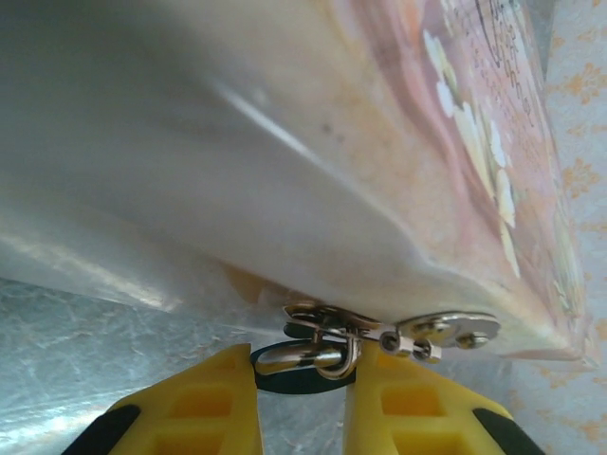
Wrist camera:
From the lens, the spot at pixel (x=592, y=108) is about 0.541 metres away.
From the lens, the spot at pixel (x=469, y=415) is about 0.061 metres away.
From the lens, the spot at pixel (x=282, y=370) is about 0.077 metres away.
From the lens, the spot at pixel (x=317, y=340) is about 0.078 metres away.
From the lens, the spot at pixel (x=594, y=254) is about 0.526 metres away.
From the lens, the spot at pixel (x=358, y=438) is about 0.056 metres away.
Measured from the camera, the spot at pixel (x=231, y=326) is 0.177 metres away.
